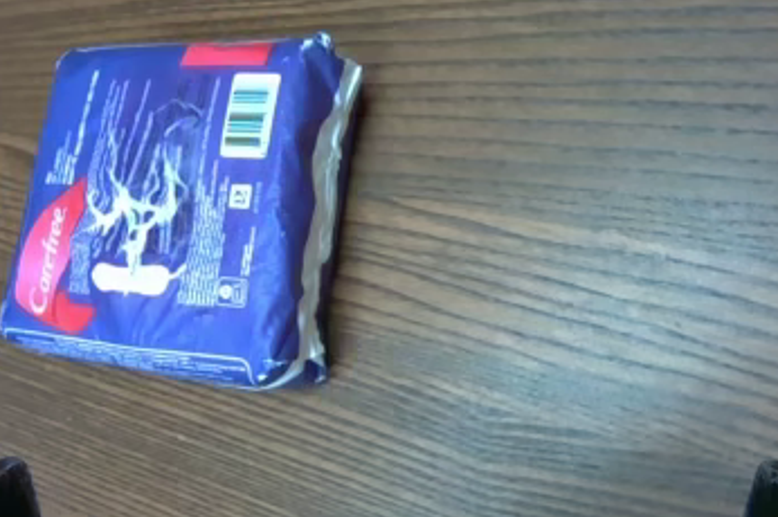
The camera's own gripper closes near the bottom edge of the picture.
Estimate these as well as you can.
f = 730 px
How far are the tips of the gripper jaws from the barcode in centimeters? A rough figure will do. Tell me briefly.
Close to 20 cm.
